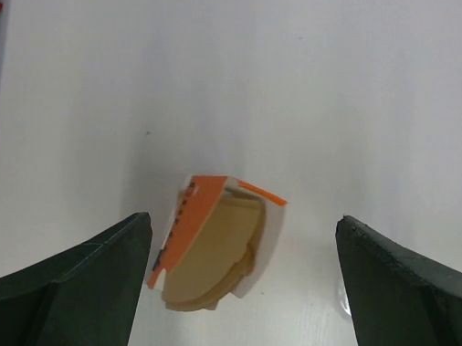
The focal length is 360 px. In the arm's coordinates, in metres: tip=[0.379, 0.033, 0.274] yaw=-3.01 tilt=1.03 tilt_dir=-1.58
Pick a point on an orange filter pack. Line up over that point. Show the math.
Orange filter pack: at (213, 242)
Spot straight below the gripper: (206, 227)
Gap right in the image ≈ 0.015 m
Gap up in the image ≈ -0.014 m
Image right, in the arm's axes = (cos(yaw), sin(yaw)) = (cos(-3.01), sin(-3.01)) = (-0.991, -0.131)
Image up, in the arm's axes = (-sin(yaw), cos(yaw)) = (0.131, -0.991)
Move = gap right × image right + gap up × image up = 0.015 × (-0.991, -0.131) + (-0.014) × (0.131, -0.991) = (-0.017, 0.012) m
Goal = tip + move = (0.379, 0.033) + (-0.017, 0.012) = (0.362, 0.045) m
Distance to move = √((-0.017)² + 0.012²) = 0.021 m
Lined up to begin with (within 0.02 m)? 0.021 ≥ 0.02, so no
